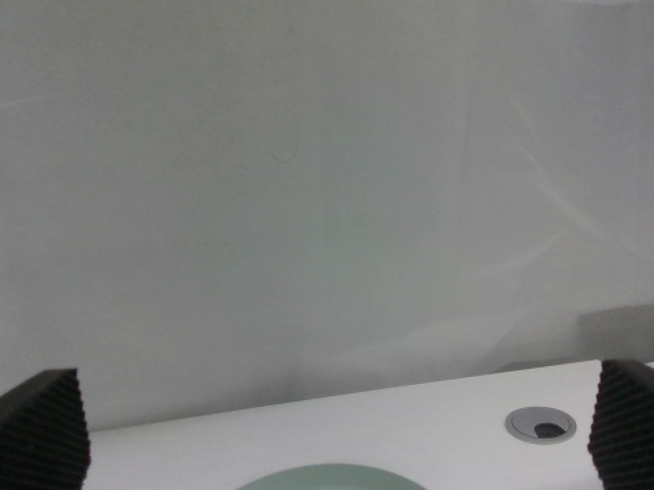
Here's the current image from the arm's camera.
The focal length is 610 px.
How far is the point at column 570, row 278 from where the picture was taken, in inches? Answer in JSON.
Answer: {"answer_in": 26}
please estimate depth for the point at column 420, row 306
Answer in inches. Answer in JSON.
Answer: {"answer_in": 25}
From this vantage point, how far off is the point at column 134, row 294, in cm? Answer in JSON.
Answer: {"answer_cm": 58}
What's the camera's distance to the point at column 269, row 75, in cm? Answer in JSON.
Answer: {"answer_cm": 55}
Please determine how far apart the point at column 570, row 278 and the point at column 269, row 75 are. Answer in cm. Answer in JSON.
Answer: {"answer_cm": 38}
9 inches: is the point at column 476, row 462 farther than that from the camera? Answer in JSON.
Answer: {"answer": true}
